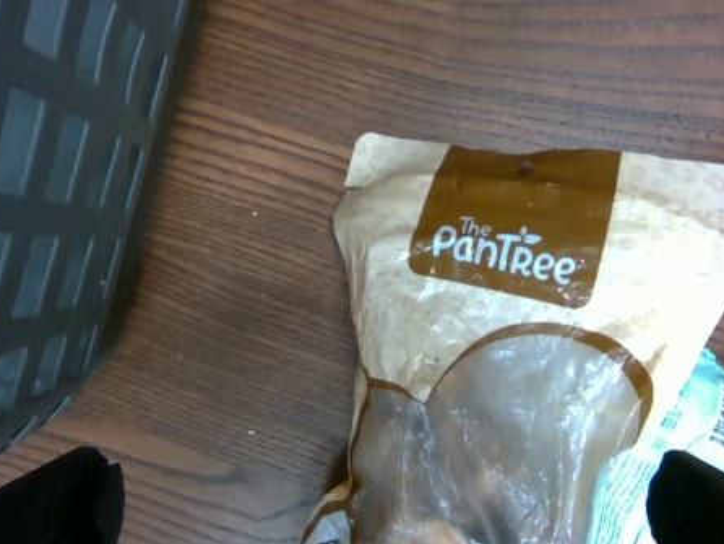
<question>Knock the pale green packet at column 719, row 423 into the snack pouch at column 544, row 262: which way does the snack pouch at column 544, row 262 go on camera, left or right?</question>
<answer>left</answer>
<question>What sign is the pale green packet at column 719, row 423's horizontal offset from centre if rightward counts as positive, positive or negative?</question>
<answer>positive</answer>
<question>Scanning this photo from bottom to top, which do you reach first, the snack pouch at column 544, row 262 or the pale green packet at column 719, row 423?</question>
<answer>the pale green packet</answer>
